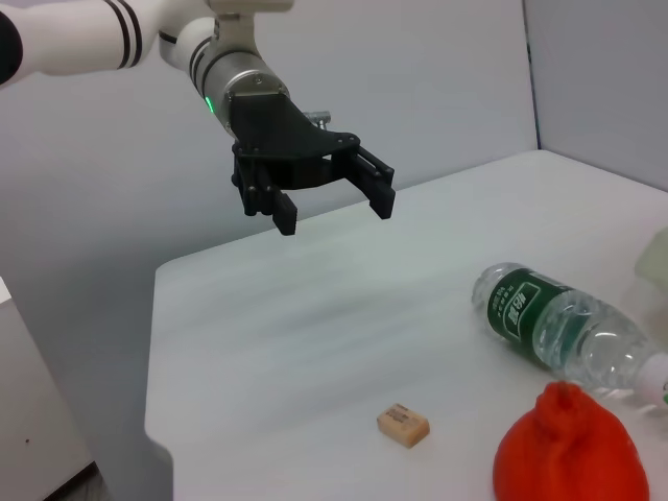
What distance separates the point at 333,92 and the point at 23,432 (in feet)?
4.00

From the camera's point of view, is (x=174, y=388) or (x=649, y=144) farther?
(x=649, y=144)

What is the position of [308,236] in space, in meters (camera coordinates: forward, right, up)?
(0.856, -0.044, 0.021)

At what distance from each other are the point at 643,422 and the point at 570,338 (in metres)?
0.07

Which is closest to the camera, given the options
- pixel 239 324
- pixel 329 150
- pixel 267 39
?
pixel 329 150

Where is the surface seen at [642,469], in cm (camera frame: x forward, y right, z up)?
(35.0, 16.5, -12.0)

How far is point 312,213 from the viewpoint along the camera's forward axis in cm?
94.6

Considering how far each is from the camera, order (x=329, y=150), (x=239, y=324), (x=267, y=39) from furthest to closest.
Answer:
1. (x=267, y=39)
2. (x=239, y=324)
3. (x=329, y=150)

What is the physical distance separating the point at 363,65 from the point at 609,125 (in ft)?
1.07

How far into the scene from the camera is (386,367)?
53.7cm

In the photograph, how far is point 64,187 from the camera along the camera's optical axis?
833 millimetres

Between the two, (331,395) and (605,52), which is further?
(605,52)

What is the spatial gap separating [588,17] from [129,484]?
95.1 centimetres

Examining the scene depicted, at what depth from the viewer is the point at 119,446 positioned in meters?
1.00

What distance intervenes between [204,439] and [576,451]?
29.0 cm

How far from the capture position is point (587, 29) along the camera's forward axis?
0.77 m

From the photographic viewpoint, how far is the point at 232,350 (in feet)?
2.05

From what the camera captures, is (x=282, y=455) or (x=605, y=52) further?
(x=605, y=52)

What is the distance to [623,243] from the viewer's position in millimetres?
641

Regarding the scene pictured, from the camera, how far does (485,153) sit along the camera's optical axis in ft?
3.15

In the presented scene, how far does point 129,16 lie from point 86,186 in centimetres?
37.3

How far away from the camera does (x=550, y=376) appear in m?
0.48

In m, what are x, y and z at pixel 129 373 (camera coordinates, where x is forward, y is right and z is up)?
(0.955, -0.317, -0.182)
